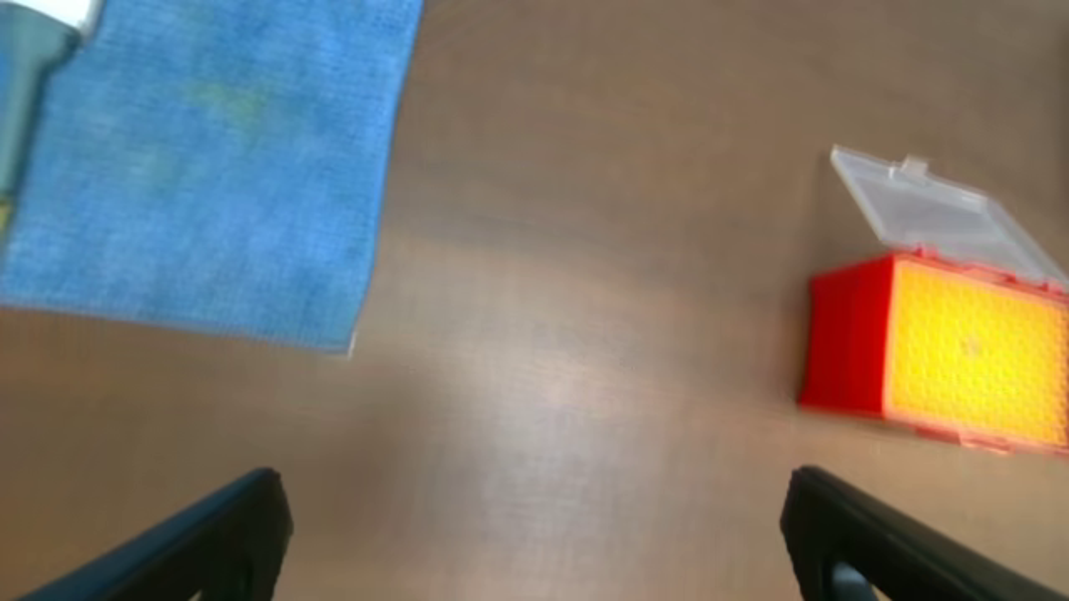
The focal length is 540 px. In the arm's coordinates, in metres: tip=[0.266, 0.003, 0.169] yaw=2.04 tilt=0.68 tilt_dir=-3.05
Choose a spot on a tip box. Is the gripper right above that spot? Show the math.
Tip box: pixel (944, 341)
Spot straight below the gripper: (440, 429)
Gap right in the image ≈ 0.247 m
Gap up in the image ≈ 0.049 m
Image right, in the arm's axes = (cos(yaw), sin(yaw)) = (cos(2.04), sin(2.04)) = (-0.452, 0.892)
Image up, in the arm's axes = (-sin(yaw), cos(yaw)) = (-0.892, -0.452)
Move = gap right * image right + gap up * image up = 0.247 * (-0.452, 0.892) + 0.049 * (-0.892, -0.452) = (-0.155, 0.198) m
Target = tip + move = (0.266, 0.003) + (-0.155, 0.198) = (0.111, 0.201) m
Distance to move = sqrt((-0.155)^2 + 0.198^2) = 0.251 m
Lined up (within 0.02 m)? 0.251 >= 0.02, so no
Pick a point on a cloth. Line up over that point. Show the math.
Cloth: pixel (199, 151)
Spot straight below the gripper: (440, 429)
Gap right in the image ≈ -0.122 m
Gap up in the image ≈ 0.129 m
Image right, in the arm's axes = (cos(yaw), sin(yaw)) = (cos(2.04), sin(2.04)) = (-0.452, 0.892)
Image up, in the arm's axes = (-sin(yaw), cos(yaw)) = (-0.892, -0.452)
Move = gap right * image right + gap up * image up = -0.122 * (-0.452, 0.892) + 0.129 * (-0.892, -0.452) = (-0.060, -0.167) m
Target = tip + move = (0.266, 0.003) + (-0.060, -0.167) = (0.206, -0.164) m
Distance to move = sqrt((-0.060)^2 + (-0.167)^2) = 0.177 m
Already lined up (within 0.02 m)? 0.177 >= 0.02, so no
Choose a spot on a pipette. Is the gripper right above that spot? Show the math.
Pipette: pixel (34, 60)
Spot straight below the gripper: (440, 429)
Gap right in the image ≈ -0.194 m
Gap up in the image ≈ 0.163 m
Image right, in the arm's axes = (cos(yaw), sin(yaw)) = (cos(2.04), sin(2.04)) = (-0.452, 0.892)
Image up, in the arm's axes = (-sin(yaw), cos(yaw)) = (-0.892, -0.452)
Move = gap right * image right + gap up * image up = -0.194 * (-0.452, 0.892) + 0.163 * (-0.892, -0.452) = (-0.058, -0.247) m
Target = tip + move = (0.266, 0.003) + (-0.058, -0.247) = (0.208, -0.244) m
Distance to move = sqrt((-0.058)^2 + (-0.247)^2) = 0.254 m
Lined up (within 0.02 m)? 0.254 >= 0.02, so no
